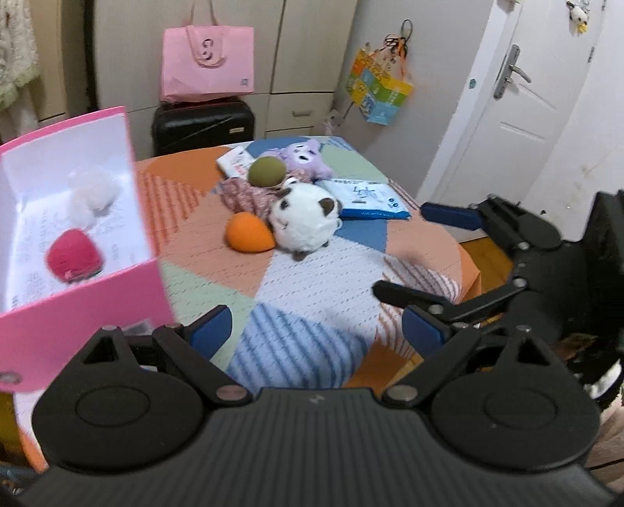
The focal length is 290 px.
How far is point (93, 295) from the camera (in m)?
0.128
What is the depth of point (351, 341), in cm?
25.5
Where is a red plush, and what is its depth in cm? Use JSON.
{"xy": [74, 257], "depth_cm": 20.8}
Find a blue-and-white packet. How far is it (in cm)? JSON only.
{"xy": [367, 197], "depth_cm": 39.6}
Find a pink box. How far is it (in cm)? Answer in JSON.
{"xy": [78, 304], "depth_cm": 12.4}
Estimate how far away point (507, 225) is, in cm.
18.6
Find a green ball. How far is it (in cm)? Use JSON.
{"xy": [266, 172], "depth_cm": 33.5}
